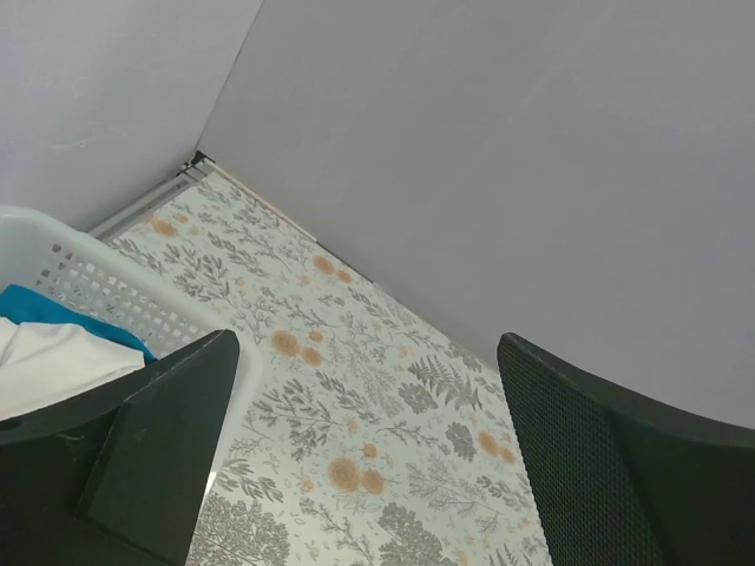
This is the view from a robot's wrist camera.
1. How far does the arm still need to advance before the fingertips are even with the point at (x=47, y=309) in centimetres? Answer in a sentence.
The approach depth from the fingertips to the point at (x=47, y=309) is about 15.6 cm.
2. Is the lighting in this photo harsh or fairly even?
The lighting is fairly soft and even, with no harsh glare.
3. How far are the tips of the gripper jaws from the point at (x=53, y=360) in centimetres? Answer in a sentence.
From the fingertips, the distance to the point at (x=53, y=360) comes to 28.4 cm.
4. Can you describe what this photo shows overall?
Two dark gripper fingers reach in over a pale surface printed with grey leaves and orange round shapes. On the left is a white basket with small holes in its side, holding some white and teal fabric. Plain pale grey walls or panels rise behind the patterned surface.
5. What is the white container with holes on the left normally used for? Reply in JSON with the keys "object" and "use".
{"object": "white basket", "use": "holding or carrying items such as laundry"}
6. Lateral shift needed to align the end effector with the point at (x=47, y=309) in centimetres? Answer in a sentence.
To line the gripper up with the point at (x=47, y=309), it needs to move 27.8 cm left.
